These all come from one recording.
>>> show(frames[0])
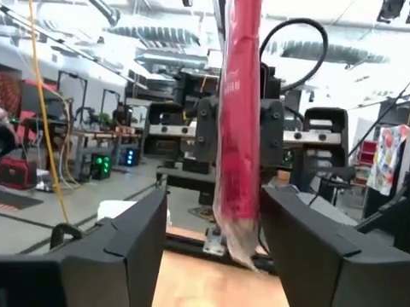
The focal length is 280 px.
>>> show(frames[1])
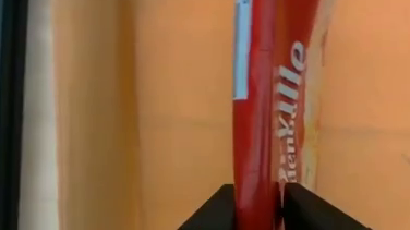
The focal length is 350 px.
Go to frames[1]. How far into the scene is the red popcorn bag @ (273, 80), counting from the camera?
3.4 in
